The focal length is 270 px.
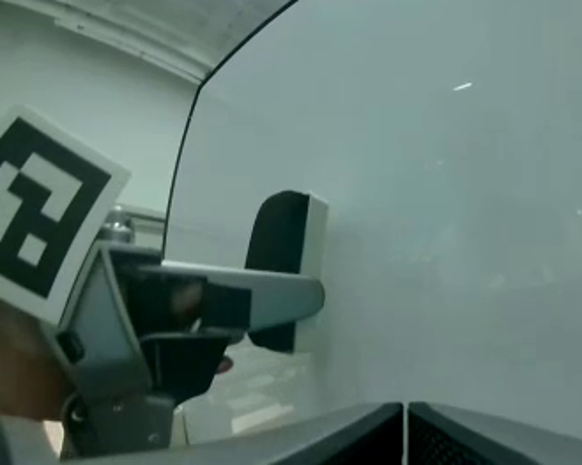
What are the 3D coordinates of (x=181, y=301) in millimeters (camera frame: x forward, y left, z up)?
(121, 49, -29)

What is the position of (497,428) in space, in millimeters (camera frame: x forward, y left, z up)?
(51, -58, -61)

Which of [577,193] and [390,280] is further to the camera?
[390,280]

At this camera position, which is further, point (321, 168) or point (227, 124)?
point (227, 124)

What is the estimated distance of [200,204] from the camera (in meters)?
0.454

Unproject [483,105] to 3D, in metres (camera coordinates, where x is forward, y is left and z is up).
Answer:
(0.143, -0.120, 0.093)

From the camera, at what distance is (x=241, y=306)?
13.2 cm

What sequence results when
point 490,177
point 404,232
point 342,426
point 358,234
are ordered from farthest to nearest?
point 358,234 → point 404,232 → point 490,177 → point 342,426

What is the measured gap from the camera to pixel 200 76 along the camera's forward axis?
191.5cm

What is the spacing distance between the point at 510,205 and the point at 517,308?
62 mm

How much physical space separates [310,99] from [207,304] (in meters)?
0.248

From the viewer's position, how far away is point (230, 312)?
0.421ft

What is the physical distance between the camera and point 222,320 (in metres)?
0.125

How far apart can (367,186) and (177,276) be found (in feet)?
0.481

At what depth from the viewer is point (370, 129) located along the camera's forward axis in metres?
0.215

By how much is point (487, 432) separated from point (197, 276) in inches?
5.02

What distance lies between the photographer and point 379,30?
0.238m

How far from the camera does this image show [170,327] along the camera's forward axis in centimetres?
11.9

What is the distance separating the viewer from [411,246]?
16.5 centimetres

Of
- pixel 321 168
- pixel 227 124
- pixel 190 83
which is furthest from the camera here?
pixel 190 83

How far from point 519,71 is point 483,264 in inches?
5.51

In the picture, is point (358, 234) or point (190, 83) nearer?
point (358, 234)

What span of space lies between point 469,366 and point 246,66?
0.540m
